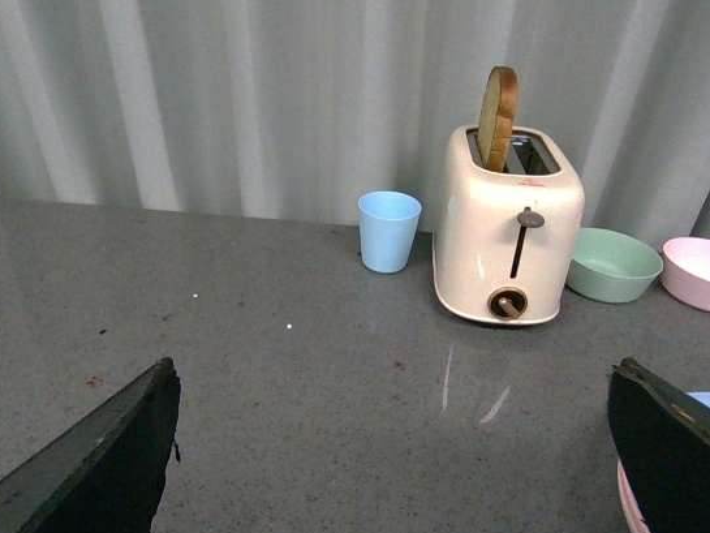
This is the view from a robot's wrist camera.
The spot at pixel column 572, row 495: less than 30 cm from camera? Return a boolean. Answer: False
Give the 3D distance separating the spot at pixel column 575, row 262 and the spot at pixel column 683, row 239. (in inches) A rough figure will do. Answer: 8 in.
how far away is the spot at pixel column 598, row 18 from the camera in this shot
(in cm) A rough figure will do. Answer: 62 cm.
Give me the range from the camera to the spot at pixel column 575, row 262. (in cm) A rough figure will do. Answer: 64 cm.
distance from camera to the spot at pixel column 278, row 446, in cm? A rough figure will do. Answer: 43 cm.
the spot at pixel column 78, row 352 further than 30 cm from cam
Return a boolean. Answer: True
